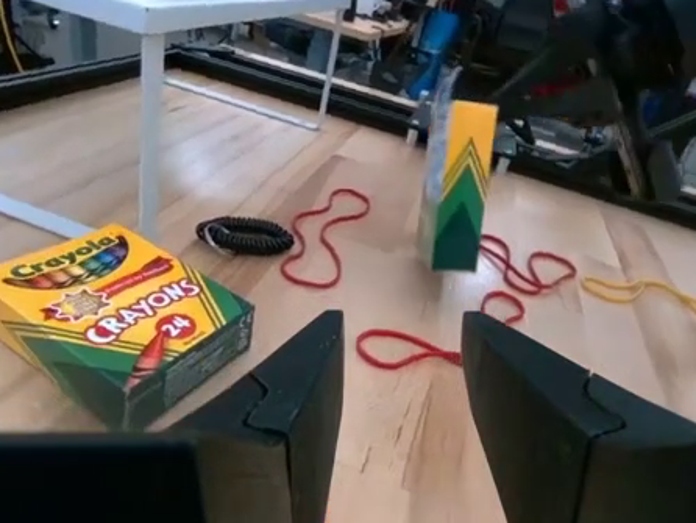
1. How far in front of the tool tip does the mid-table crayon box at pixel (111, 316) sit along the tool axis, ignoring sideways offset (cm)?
8.9 cm
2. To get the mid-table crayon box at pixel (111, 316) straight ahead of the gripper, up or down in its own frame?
down
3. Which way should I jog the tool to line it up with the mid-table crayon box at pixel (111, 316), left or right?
left
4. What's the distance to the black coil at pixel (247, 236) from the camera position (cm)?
32.0 cm
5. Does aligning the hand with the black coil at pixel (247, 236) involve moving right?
no
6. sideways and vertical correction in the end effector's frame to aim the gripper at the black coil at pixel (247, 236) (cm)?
8.2 cm left / 4.6 cm down
